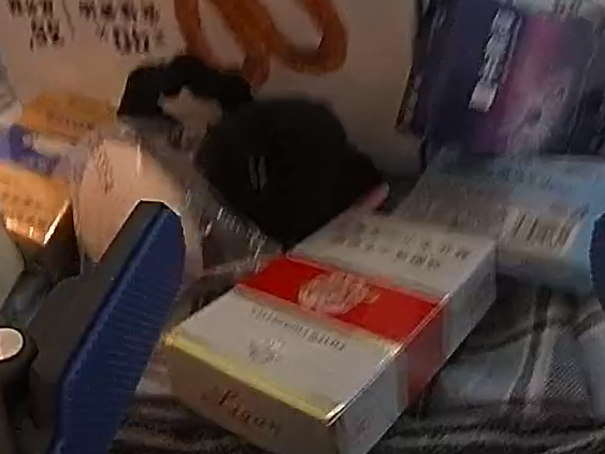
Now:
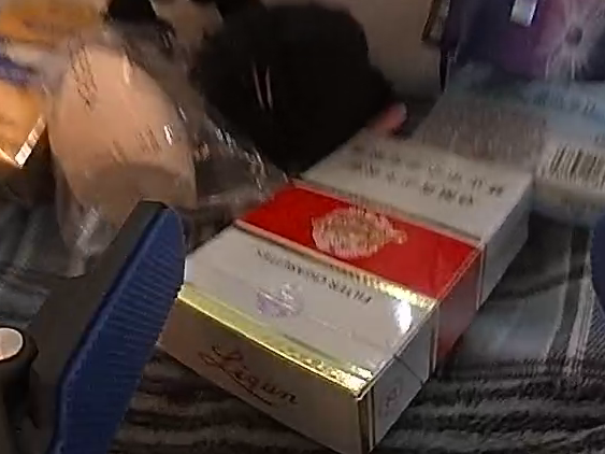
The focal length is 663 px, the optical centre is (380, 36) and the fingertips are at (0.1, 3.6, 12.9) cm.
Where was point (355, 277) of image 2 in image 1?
[332, 329]
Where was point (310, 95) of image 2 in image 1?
[297, 178]
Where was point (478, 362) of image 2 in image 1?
[450, 405]
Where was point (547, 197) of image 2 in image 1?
[509, 259]
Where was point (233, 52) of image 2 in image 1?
[231, 141]
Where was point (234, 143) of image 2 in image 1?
[235, 221]
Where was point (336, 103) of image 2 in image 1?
[321, 184]
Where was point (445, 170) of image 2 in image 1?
[418, 239]
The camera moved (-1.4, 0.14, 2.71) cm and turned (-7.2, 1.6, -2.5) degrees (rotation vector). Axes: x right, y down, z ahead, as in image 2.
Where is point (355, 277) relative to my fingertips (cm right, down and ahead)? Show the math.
Same point in image 1: (332, 329)
Lens distortion: too large to triangulate
Depth ≈ 13.5 cm
Right of the camera ≈ -0.5 cm
Down from the camera ≈ 5.1 cm
Offset = (right, down, depth) - fingertips = (-0.5, 5.1, 13.5) - (0.1, 3.6, 12.9) = (-0.6, 1.5, 0.6) cm
If I closed now, would that point be between the fingertips? maybe
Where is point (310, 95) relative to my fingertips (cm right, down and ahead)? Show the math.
Same point in image 1: (297, 178)
Lens distortion: small
Corrected for the turn = (297, 178) rotated by (7.2, -1.6, 2.5) degrees = (276, 89)
Disparity in x = 276 - 310 = -34 px
Pixels from centre = 276 - 380 = -104 px
Depth = (focal length · move right - pixels from centre · move ahead) / disparity = (663 · (-1.4) - (-104) · 2.71) / (-34) = (-928.2 - (-281.84)) / (-34) = -646.36 / (-34) = 19.0 cm
Right of the camera = (x - centre x) · depth / focal length = (310 - 380) · 19.0 / 663 = -2.0 cm
Down from the camera = (y - centre y) · depth / focal length = (95 - 36) · 19.0 / 663 = 1.7 cm
Offset = (right, down, depth) - fingertips = (-2.0, 1.7, 19.0) - (0.1, 3.6, 12.9) = (-2.1, -1.9, 6.1) cm
If I closed now, would that point be between the fingertips? no
